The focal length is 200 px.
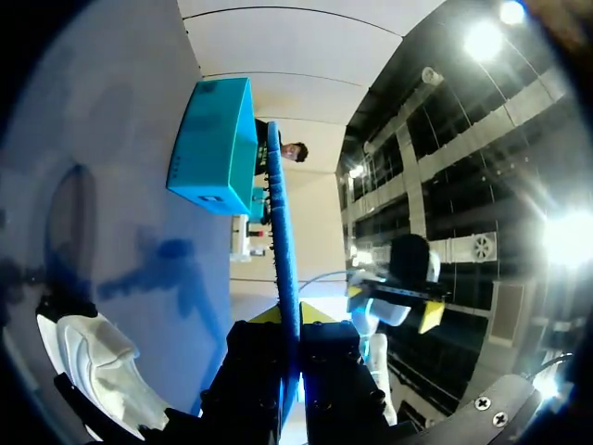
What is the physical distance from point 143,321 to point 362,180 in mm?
6413

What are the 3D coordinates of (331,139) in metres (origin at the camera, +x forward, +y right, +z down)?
(2.545, 0.515, -1.238)

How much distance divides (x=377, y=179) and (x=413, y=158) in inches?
57.17

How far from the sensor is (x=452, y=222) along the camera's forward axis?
117.30 inches

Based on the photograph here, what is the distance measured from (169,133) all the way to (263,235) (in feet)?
6.460

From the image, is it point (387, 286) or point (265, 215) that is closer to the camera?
point (387, 286)

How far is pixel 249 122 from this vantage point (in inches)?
22.95

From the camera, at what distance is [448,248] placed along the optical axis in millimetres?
2967

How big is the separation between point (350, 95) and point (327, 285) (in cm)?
226.3

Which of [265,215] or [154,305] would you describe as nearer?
[154,305]

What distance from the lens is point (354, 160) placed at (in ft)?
20.119

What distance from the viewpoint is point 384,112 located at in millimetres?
4441

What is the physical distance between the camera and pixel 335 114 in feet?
7.132

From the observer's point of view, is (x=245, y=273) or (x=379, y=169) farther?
(x=379, y=169)

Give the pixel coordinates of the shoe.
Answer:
(93,361)

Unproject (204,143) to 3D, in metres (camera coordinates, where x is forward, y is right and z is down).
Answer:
(0.348, -0.187, -0.173)

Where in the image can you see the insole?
(281, 213)

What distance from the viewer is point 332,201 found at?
108.69 inches

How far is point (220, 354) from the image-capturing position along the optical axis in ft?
2.262
